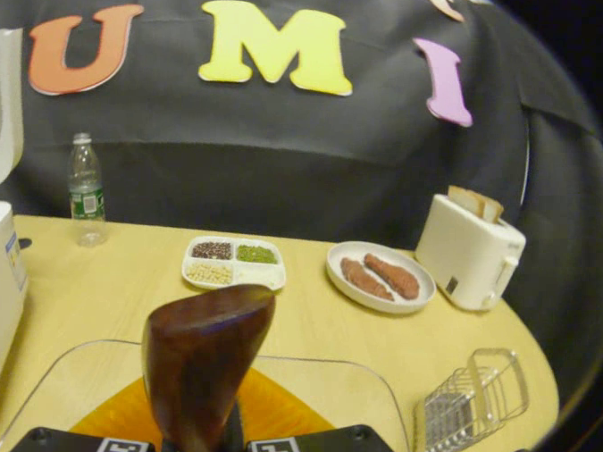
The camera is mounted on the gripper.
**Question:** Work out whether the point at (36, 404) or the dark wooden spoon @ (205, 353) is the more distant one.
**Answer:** the point at (36, 404)

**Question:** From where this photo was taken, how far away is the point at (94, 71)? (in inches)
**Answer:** 16.5 in

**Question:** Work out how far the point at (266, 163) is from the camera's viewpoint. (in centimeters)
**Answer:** 63.3 cm

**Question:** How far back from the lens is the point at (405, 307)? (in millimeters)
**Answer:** 401 mm

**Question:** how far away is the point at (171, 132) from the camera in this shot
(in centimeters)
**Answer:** 54.6 cm

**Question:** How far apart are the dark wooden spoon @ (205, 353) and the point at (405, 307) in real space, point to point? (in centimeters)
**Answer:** 40.4 cm

